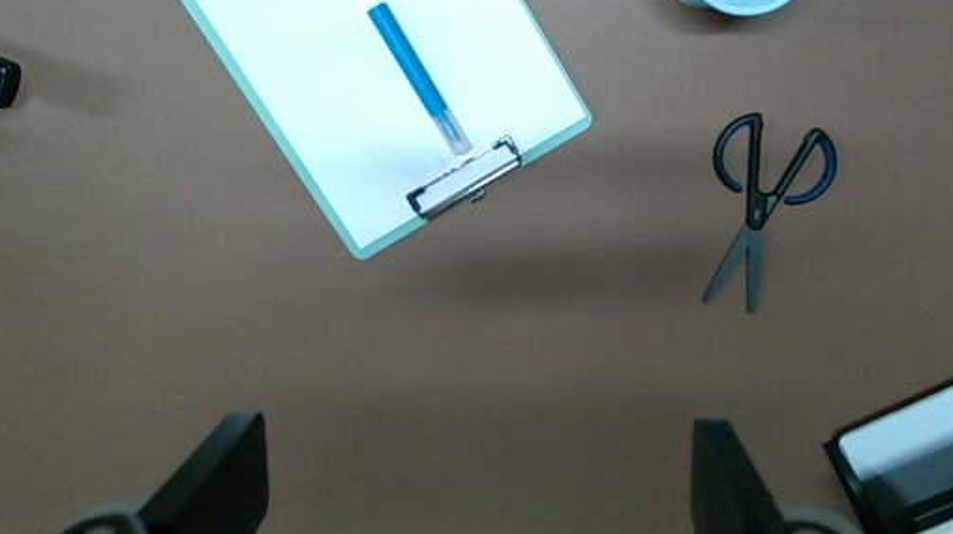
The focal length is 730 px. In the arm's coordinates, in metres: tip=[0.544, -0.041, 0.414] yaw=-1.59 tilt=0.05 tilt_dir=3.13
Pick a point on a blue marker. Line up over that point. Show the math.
Blue marker: at (385, 21)
Where the gripper would land: (514, 161)
Error right in the picture ~ -0.093 m
Error up in the picture ~ 0.107 m
Picture right, in the arm's axes = (cos(yaw), sin(yaw)) = (cos(-1.59), sin(-1.59)) = (-0.019, -1.000)
Picture up, in the arm's axes = (-sin(yaw), cos(yaw)) = (1.000, -0.019)
Move = error right * picture right + error up * picture up = -0.093 * (-0.019, -1.000) + 0.107 * (1.000, -0.019) = (0.109, 0.091) m
Goal = tip + move = (0.544, -0.041) + (0.109, 0.091) = (0.653, 0.050) m
Distance to move = sqrt(0.109**2 + 0.091**2) = 0.142 m
Already lined up (within 0.02 m)? 0.142 >= 0.02, so no
